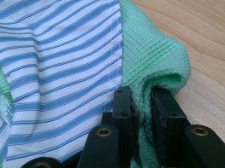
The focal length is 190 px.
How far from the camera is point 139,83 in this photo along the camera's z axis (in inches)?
3.64

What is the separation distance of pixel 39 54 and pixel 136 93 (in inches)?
2.62

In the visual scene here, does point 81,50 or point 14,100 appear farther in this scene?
point 81,50

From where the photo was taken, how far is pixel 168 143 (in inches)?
2.71

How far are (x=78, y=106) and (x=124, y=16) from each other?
0.064 m

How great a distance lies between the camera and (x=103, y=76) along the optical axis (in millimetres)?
102

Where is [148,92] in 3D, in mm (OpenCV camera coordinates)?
(18, 4, 90)

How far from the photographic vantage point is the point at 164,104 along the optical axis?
0.249 feet

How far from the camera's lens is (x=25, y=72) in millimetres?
101

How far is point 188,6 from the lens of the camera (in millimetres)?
154

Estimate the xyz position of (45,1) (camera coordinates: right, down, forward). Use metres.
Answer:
(-0.043, -0.054, 0.126)

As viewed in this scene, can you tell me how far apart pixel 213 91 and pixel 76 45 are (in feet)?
0.301

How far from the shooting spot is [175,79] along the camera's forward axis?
0.089 metres

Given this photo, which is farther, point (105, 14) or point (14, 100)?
point (105, 14)

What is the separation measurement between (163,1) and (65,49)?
0.320 feet

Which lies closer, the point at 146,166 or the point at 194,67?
the point at 146,166

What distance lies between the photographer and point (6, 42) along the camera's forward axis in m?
0.107
